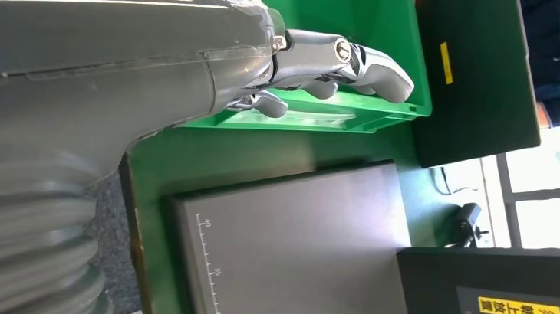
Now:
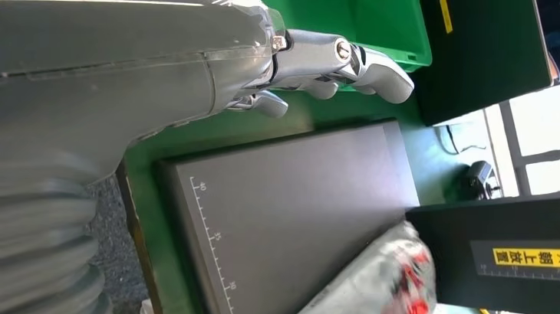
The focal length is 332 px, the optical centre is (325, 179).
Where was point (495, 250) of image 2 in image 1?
[480, 299]
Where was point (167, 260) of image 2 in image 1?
[166, 292]
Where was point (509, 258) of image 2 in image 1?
[493, 308]
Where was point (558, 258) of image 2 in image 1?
[539, 313]
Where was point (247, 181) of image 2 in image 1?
[249, 219]
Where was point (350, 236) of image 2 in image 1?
[343, 274]
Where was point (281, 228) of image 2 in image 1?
[278, 265]
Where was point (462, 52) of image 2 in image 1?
[460, 103]
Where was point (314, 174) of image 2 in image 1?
[313, 213]
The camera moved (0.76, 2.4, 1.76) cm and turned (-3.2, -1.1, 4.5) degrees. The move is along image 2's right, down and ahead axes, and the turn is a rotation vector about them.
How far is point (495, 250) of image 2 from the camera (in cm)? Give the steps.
Match in image 1: (480, 299)
Lens distortion: small
Without the rotation = (480, 299) rotated by (3.2, 1.1, -4.5) degrees = (493, 267)
Parallax in y = 267 - 250 = 17 px
Pixels from centre = 267 - 179 = 88 px
Depth = (focal length × move down - pixels from centre × move ahead) / parallax = (332 × 2.4 - 88 × 1.76) / 17 = (796.8 - 154.88) / 17 = 641.92 / 17 = 37.8 cm
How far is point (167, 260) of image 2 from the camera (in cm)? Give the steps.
Match in image 1: (166, 292)
Lens distortion: small
Without the rotation = (166, 292) rotated by (3.2, 1.1, -4.5) degrees = (185, 282)
Parallax in y = 282 - 260 = 22 px
Pixels from centre = 282 - 179 = 103 px
Depth = (focal length × move down - pixels from centre × move ahead) / parallax = (332 × 2.4 - 103 × 1.76) / 22 = (796.8 - 181.28) / 22 = 615.52 / 22 = 28.0 cm
